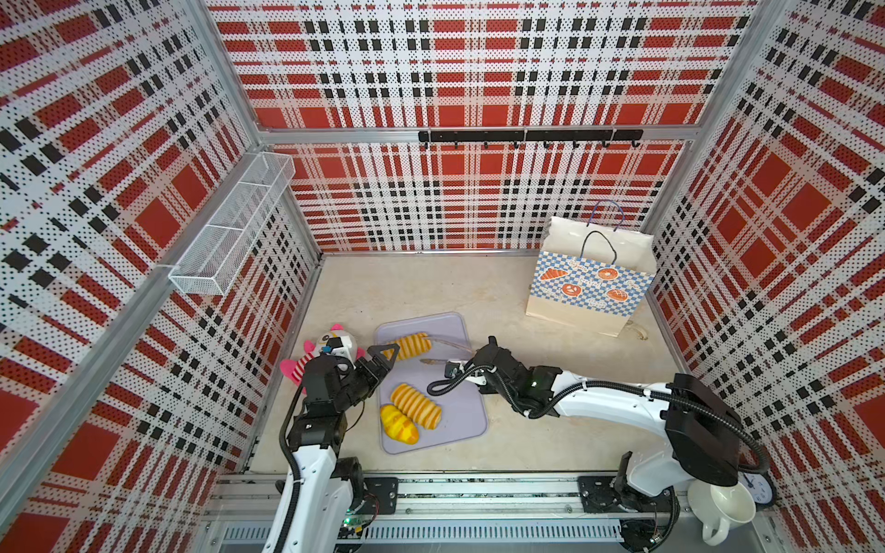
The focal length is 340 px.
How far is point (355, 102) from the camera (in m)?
0.86
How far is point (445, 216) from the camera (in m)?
1.18
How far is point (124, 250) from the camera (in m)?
0.57
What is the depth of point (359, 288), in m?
1.15
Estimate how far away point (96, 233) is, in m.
0.53
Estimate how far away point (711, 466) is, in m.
0.43
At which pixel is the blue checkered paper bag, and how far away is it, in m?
(591, 274), 0.865 m
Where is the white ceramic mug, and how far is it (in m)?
(719, 535), 0.648 m
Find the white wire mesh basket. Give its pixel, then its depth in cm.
(210, 266), 69.2 cm
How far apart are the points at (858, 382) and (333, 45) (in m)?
1.21
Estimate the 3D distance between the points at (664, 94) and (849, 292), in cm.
58.6
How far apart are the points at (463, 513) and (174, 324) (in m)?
0.71
